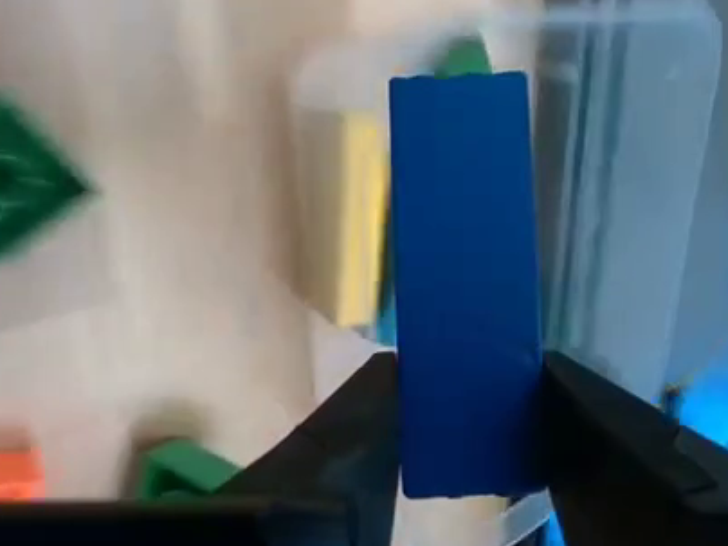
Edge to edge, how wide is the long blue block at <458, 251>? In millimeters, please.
23

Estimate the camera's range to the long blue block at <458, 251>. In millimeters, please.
95

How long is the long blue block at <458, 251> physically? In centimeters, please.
6.7

